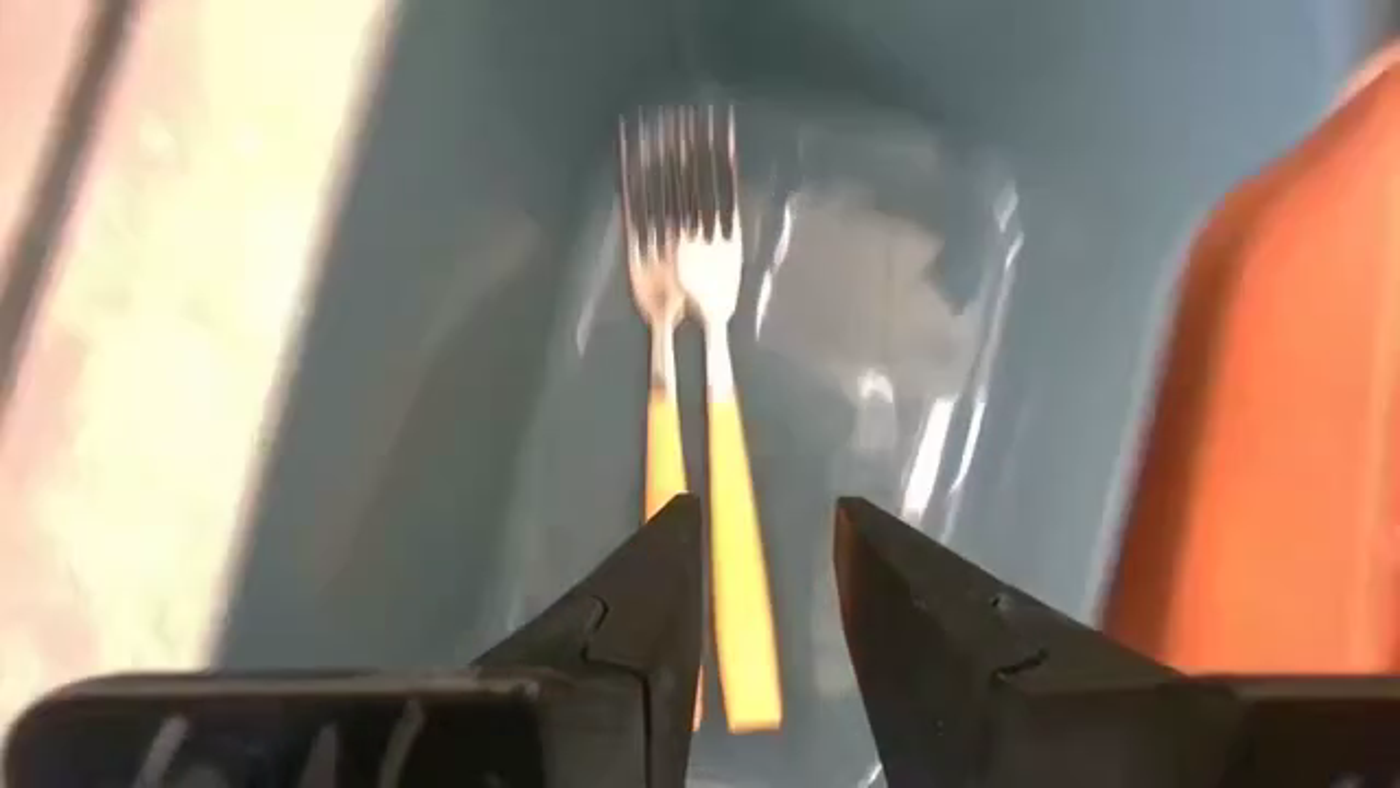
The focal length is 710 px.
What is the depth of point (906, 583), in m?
0.076
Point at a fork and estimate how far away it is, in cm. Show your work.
Pixel: (712, 239)
Endpoints: (698, 109), (749, 731)
Apparent span = sqrt((749 - 698)**2 + (731 - 109)**2) = 624 px
True span ~ 20.6 cm
Depth = focal length * true span / apparent span = 710 * 20.6 / 624 = 23.4 cm
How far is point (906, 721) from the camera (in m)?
0.078
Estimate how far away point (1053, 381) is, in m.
0.218
